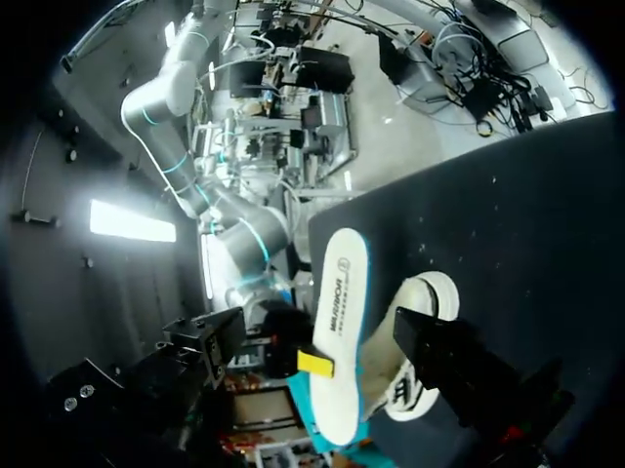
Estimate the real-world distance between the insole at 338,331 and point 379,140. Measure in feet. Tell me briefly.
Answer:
Close to 5.1 ft.
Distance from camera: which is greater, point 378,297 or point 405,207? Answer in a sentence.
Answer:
The farther one is point 378,297.
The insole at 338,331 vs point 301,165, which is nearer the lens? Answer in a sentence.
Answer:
The insole at 338,331 sits closer.
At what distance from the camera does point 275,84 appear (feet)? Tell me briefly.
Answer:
Depth: 5.4 ft.
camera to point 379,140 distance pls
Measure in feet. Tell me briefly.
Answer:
4.6 ft or so.
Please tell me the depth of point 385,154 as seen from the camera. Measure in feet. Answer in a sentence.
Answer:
I'd say 4.5 ft.
